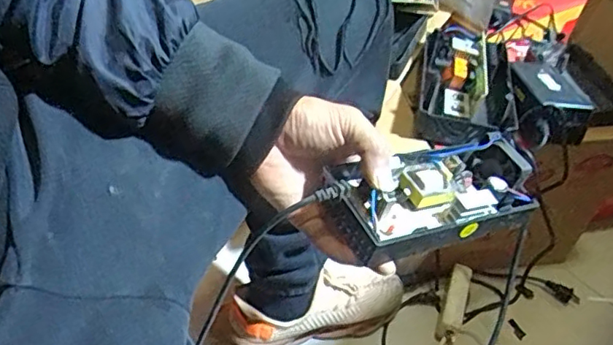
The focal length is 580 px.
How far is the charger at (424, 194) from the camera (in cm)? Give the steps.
Opposite edges: (328, 213), (534, 170)
True span ≈ 16.8 cm
Apparent span = sqrt((534 - 328)^2 + (213 - 170)^2) = 210 px
Distance = focal length * true span / apparent span = 580 * 16.8 / 210 = 46.4 cm
